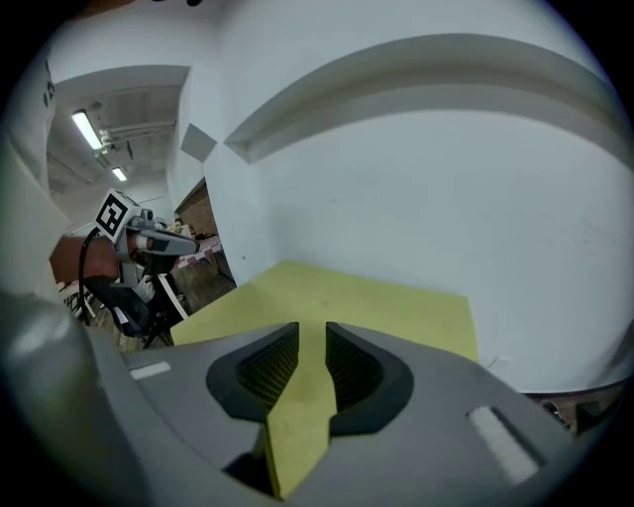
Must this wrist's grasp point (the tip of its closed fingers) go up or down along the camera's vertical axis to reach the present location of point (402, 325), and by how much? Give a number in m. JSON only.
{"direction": "down", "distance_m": 0.141}

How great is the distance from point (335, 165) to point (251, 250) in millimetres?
736

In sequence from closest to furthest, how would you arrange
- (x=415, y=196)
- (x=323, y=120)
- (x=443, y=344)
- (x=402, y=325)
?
(x=443, y=344), (x=402, y=325), (x=415, y=196), (x=323, y=120)

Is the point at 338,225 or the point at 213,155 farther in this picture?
the point at 213,155

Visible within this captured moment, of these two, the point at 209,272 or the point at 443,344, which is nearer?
the point at 443,344

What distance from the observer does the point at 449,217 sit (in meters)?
0.371

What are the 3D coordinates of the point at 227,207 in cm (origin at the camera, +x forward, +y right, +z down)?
(81.4, -54.4, -25.9)

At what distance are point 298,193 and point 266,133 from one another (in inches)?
15.64

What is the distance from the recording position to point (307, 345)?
32.3 cm

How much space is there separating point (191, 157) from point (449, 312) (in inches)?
92.51

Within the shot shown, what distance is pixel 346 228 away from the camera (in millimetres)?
618

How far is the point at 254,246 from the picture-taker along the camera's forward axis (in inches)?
38.09

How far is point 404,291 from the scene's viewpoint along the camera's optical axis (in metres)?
0.447

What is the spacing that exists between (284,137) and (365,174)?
0.444 metres

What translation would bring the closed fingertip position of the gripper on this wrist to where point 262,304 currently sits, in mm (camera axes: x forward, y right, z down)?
(372, -180, 134)

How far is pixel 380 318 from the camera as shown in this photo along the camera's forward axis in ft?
1.207

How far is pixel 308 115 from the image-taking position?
501 millimetres

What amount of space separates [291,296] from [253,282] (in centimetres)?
21.7

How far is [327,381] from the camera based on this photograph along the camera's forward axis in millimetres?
236

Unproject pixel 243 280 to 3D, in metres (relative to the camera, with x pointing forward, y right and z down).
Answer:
(1.099, -0.580, 0.243)

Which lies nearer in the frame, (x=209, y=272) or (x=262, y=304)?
(x=262, y=304)

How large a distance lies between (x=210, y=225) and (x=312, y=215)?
6.047ft

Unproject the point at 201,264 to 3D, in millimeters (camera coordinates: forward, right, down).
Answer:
(2984, -2687, 349)

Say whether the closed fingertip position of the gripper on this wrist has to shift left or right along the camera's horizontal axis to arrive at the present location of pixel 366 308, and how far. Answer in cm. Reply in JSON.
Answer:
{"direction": "right", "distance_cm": 15.1}

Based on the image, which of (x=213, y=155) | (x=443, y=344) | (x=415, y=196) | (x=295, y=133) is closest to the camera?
(x=443, y=344)

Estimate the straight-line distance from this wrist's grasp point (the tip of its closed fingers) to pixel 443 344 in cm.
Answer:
37.0

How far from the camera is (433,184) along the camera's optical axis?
367mm
